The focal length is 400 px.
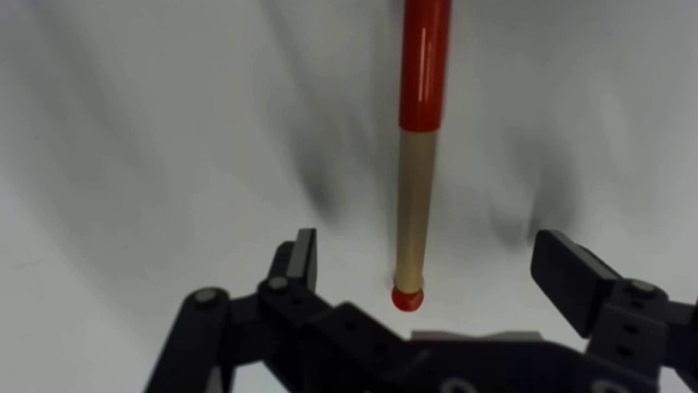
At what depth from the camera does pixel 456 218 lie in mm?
172

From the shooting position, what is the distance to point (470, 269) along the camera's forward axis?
0.598ft

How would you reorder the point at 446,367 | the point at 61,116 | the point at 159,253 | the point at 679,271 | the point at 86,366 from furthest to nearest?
the point at 86,366 → the point at 159,253 → the point at 61,116 → the point at 679,271 → the point at 446,367

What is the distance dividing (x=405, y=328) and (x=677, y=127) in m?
0.142

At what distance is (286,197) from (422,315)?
0.090 m

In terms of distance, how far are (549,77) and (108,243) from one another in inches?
8.88

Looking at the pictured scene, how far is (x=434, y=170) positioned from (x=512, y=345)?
8.3cm

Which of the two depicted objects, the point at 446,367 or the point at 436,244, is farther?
the point at 436,244

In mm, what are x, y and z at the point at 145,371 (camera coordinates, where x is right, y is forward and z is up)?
(-136, 268, -117)

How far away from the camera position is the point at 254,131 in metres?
0.172

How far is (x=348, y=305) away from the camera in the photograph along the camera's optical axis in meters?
0.099

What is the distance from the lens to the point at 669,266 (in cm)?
16.3

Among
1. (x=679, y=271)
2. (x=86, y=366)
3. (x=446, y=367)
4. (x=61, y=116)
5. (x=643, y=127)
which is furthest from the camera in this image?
(x=86, y=366)

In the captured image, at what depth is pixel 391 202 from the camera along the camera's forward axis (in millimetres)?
174

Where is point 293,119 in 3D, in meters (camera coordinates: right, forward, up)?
(-0.023, 0.165, 0.032)

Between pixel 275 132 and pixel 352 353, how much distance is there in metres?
0.111

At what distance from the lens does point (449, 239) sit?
17.7 centimetres

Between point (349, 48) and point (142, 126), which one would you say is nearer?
point (349, 48)

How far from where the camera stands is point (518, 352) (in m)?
0.092

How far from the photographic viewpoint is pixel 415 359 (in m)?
0.079

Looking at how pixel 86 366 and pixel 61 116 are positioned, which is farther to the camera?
pixel 86 366

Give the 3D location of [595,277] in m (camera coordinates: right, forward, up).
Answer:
(0.078, 0.126, -0.025)

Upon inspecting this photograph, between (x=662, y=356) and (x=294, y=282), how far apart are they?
88 millimetres
